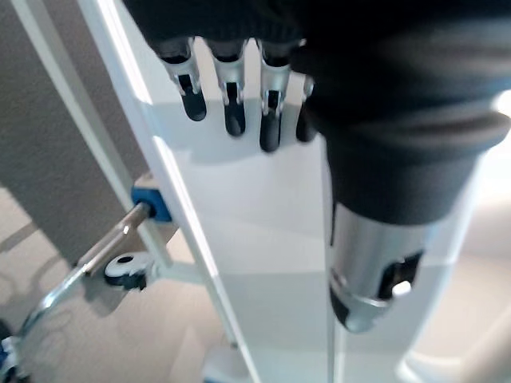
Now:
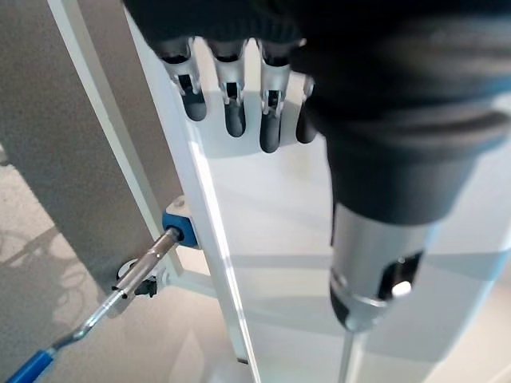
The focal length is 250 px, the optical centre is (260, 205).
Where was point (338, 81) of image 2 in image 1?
on the gripper
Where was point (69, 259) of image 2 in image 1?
[50, 257]
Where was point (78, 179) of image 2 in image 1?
[54, 172]
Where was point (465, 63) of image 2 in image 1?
on the gripper
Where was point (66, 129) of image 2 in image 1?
[36, 120]
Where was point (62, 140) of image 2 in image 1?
[33, 131]
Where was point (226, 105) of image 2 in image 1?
on the gripper
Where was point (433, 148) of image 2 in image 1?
on the gripper
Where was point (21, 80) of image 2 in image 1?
out of view
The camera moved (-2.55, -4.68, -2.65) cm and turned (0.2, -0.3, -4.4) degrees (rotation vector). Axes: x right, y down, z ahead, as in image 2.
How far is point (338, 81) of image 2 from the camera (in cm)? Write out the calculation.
Same point in image 1: it moves with the camera, so can't triangulate
Depth by eye: about 5.2 cm
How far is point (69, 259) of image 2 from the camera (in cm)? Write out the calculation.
Same point in image 1: (50, 257)
Lens distortion: small
Corrected for the turn = (50, 257) rotated by (-0.2, 0.3, 4.4) degrees = (49, 242)
Disparity in x = 49 - 69 = -20 px
Pixels from centre = 49 - 260 = -211 px
Depth = (focal length * move right - pixels from centre * move ahead) / disparity = (250 * (-2.55) - (-211) * (-2.65)) / (-20) = (-637.5 - 559.15) / (-20) = -1196.65 / (-20) = 59.8 cm
